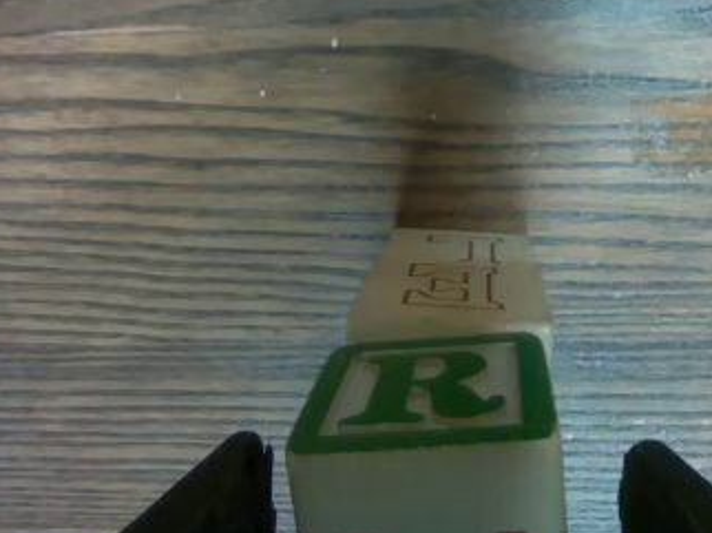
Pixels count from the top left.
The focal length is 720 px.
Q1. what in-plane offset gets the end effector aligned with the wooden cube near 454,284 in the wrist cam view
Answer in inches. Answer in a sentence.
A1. Lining the jaws up with the wooden cube near 454,284 requires a translation of 0.1 in to the left and 0.5 in up.

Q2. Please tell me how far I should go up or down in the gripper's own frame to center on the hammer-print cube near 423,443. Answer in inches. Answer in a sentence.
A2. On the wrist cam picture, the hammer-print cube near 423,443 is away from where the fingers aim, vertically, by 0.7 in up.

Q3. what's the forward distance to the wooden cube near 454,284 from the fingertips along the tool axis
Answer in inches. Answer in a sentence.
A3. The along-axis distance from the fingertips to the wooden cube near 454,284 works out to 1.2 in.

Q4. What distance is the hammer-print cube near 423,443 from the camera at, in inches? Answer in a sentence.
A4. From the lens, the hammer-print cube near 423,443 is about 3.0 in away.

